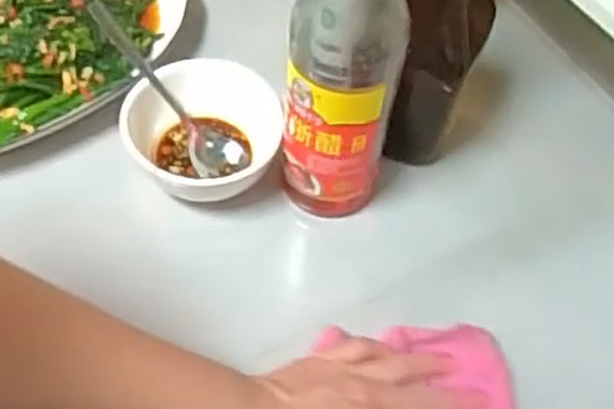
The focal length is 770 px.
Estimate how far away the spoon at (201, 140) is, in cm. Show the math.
Edge pixels: (87, 5), (247, 167)
Physical size across the view ≈ 16.8 cm
Size in pixels = √((247 - 87)² + (167 - 5)²) = 228 px
Depth = focal length · physical size / size in pixels = 770 · 16.8 / 228 = 56.7 cm
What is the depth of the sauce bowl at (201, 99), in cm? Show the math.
Edge pixels: (119, 128), (282, 128)
Physical size across the view ≈ 12.0 cm
Size in pixels = 282 - 119 = 163 px
Depth = focal length · physical size / size in pixels = 770 · 12.0 / 163 = 56.7 cm
